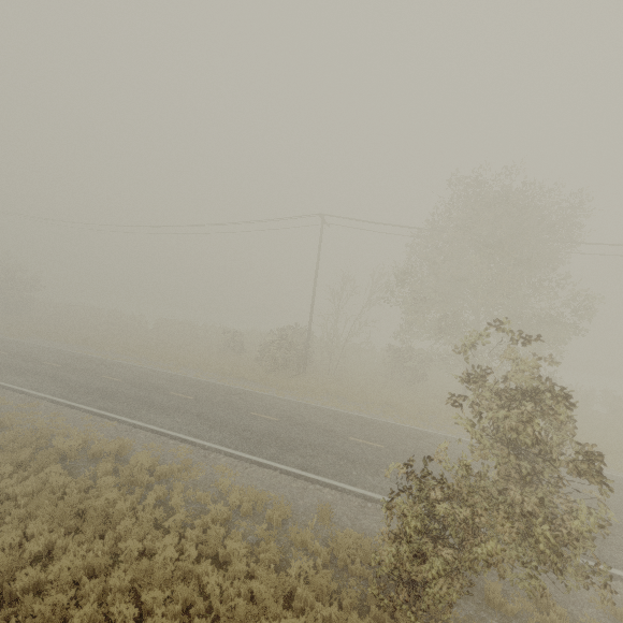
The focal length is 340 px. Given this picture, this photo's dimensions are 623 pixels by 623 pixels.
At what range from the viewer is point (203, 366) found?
24578mm

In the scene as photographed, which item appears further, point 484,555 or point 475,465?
point 475,465

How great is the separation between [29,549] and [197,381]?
1379cm

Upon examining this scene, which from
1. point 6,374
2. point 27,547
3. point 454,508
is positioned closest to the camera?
point 454,508

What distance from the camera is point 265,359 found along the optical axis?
27362mm

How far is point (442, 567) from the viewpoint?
6.14 meters

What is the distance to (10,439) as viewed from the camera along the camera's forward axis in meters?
11.7

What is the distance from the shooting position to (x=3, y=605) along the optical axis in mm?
6280

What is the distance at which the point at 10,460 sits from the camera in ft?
33.9

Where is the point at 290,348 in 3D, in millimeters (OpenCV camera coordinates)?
(-1620, 2885, 25683)

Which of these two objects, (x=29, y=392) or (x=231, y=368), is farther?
(x=231, y=368)

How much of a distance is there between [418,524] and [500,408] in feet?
11.6

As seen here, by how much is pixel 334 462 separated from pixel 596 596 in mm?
7630

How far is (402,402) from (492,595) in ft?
48.0

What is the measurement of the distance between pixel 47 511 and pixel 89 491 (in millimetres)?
1278

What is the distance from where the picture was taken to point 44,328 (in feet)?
106

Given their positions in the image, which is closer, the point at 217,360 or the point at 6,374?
the point at 6,374

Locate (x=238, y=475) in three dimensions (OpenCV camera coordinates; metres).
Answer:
(-2.52, 5.70, 11.58)

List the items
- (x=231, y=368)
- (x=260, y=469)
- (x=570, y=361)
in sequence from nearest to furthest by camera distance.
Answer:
(x=260, y=469), (x=231, y=368), (x=570, y=361)

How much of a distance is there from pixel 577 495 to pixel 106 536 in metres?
15.2
